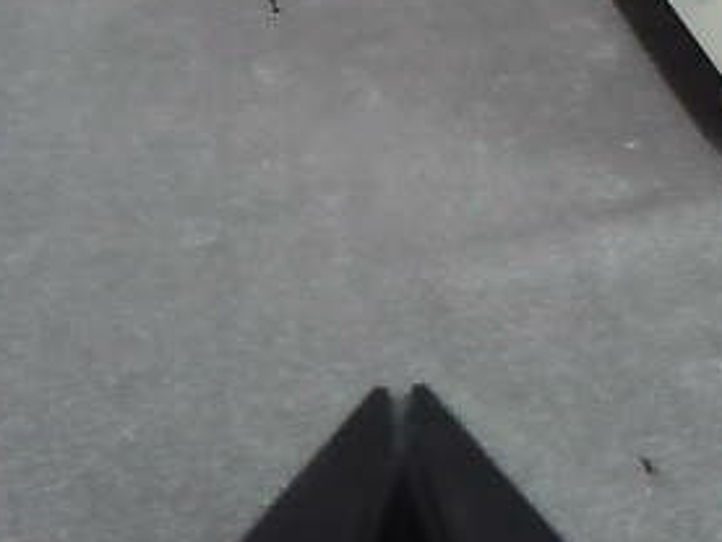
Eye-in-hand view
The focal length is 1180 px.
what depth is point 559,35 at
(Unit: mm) 438 millimeters
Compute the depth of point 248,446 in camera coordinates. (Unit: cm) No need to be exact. 29 centimeters
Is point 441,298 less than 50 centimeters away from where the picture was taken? Yep
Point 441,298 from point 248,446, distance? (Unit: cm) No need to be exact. 7 centimeters
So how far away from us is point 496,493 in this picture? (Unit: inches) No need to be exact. 4 inches
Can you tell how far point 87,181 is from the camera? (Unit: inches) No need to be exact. 15 inches
